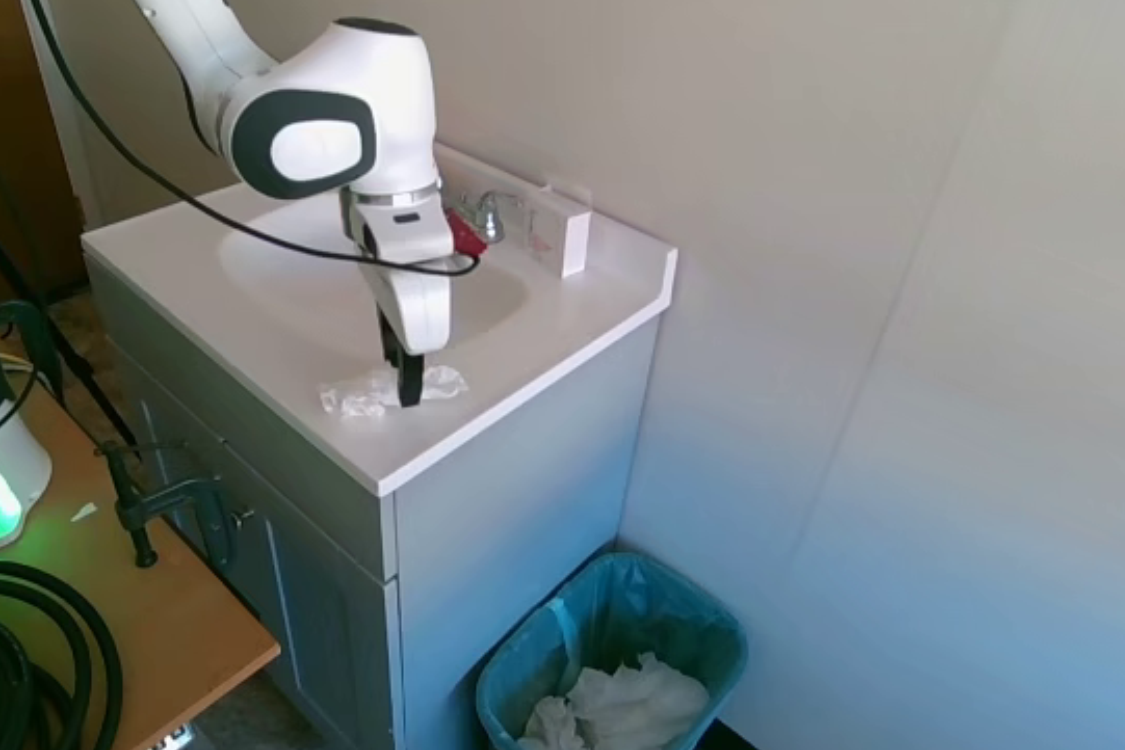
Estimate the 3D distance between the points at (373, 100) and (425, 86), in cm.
4.7
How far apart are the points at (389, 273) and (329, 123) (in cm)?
12.6
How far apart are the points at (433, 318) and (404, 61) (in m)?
0.204
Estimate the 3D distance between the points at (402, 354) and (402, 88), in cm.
23.5
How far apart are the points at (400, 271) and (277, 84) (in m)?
0.168
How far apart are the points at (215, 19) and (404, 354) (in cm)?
31.8
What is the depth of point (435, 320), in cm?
67.8
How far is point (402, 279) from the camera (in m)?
0.660
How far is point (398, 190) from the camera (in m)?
0.674
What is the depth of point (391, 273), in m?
0.661
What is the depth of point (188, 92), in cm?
68.7
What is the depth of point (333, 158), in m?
0.620
